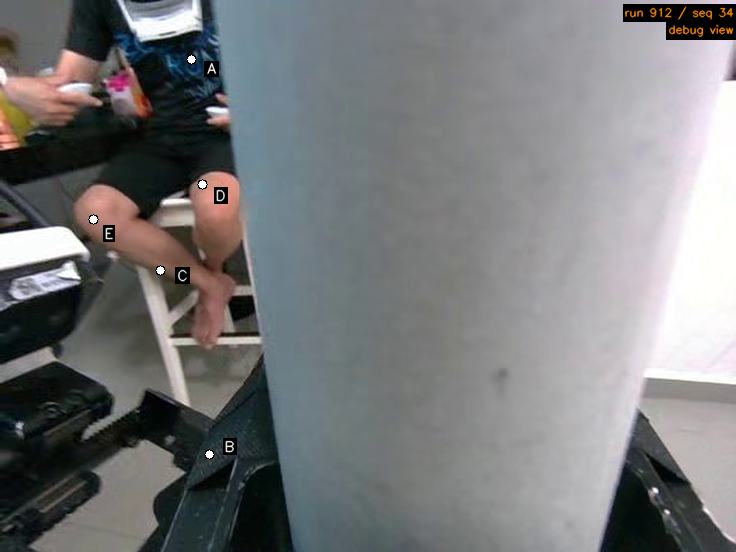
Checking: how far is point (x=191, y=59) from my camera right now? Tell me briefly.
The camera sees point (x=191, y=59) at a depth of 111.4 centimetres.

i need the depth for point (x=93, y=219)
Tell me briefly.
In this image, the depth of point (x=93, y=219) is roughly 100.7 centimetres.

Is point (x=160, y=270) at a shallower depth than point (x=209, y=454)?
no

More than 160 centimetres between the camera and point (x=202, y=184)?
no

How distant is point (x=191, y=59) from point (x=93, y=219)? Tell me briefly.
distance from point (x=93, y=219) to point (x=191, y=59) is roughly 44.6 centimetres

